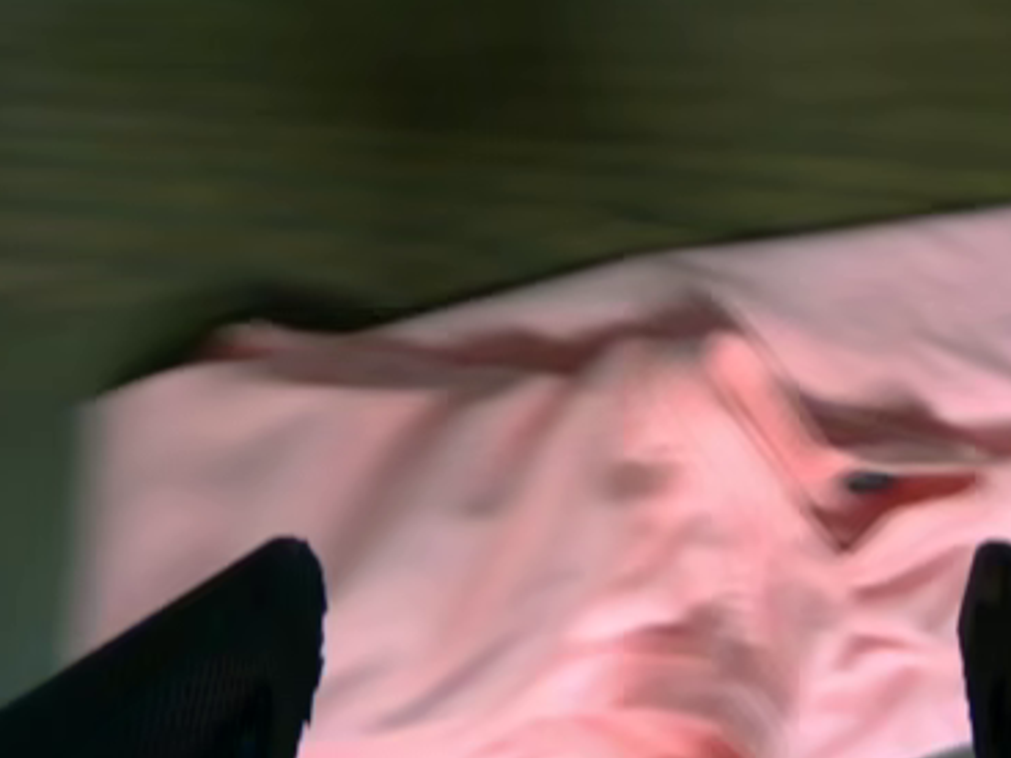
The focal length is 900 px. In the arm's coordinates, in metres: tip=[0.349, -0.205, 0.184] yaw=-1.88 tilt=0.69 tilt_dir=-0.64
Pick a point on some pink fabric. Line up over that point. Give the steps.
Pink fabric: at (553, 460)
Where the gripper would land: (473, 499)
Error right in the picture: about 0.023 m
Error up in the picture: about 0.010 m
Picture right, in the arm's axes = (cos(yaw), sin(yaw)) = (cos(-1.88), sin(-1.88)) = (-0.304, -0.953)
Picture up, in the arm's axes = (-sin(yaw), cos(yaw)) = (0.953, -0.304)
Move = error right * picture right + error up * picture up = 0.023 * (-0.304, -0.953) + 0.010 * (0.953, -0.304) = (0.003, -0.025) m
New position = tip + move = (0.349, -0.205) + (0.003, -0.025) = (0.352, -0.230) m
Length of the move = sqrt(0.003^2 + (-0.025)^2) = 0.025 m
Already lined up (within 0.02 m)? 0.025 >= 0.02, so no
